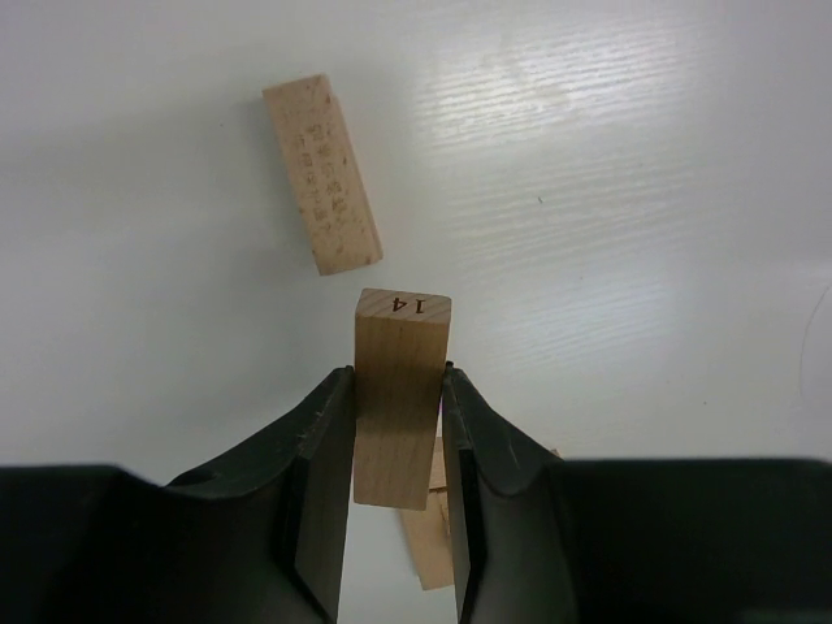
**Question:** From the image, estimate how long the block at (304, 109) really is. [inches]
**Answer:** The overall length of the block at (304, 109) works out to 3.0 in.

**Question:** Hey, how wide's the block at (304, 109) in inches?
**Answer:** In reality, the block at (304, 109) is 1.1 in wide.

